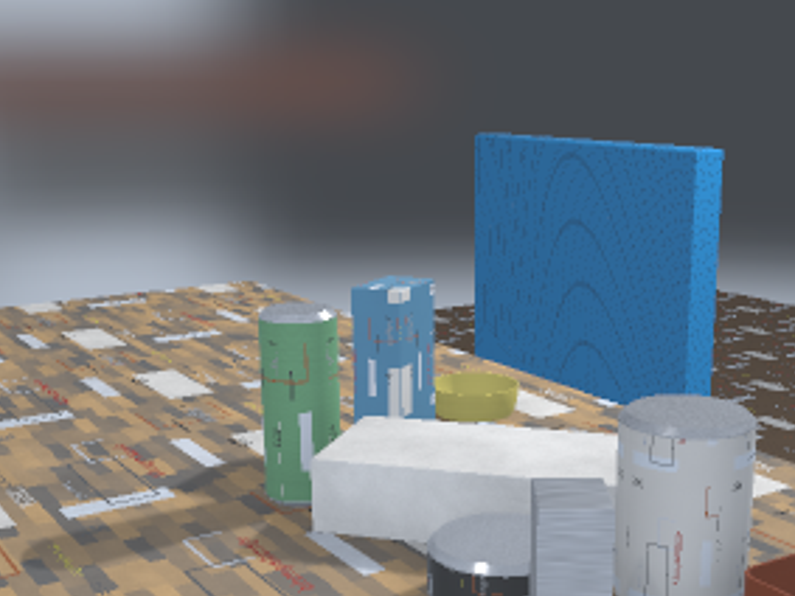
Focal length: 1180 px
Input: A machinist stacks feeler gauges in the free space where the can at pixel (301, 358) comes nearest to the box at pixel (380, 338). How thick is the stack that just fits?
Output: roughly 7.2 cm
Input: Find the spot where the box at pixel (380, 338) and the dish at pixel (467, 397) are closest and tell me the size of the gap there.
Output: roughly 4.7 cm
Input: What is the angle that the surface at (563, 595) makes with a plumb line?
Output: roughly 0 deg
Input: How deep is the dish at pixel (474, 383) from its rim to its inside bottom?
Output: roughly 2.2 cm
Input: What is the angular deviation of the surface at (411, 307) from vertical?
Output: roughly 0 deg
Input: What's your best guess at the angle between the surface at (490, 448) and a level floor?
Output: roughly 0 deg
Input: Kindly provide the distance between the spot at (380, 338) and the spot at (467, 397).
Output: roughly 13.1 cm
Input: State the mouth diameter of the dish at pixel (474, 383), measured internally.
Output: roughly 7.5 cm
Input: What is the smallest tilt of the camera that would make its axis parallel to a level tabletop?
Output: roughly 11 deg
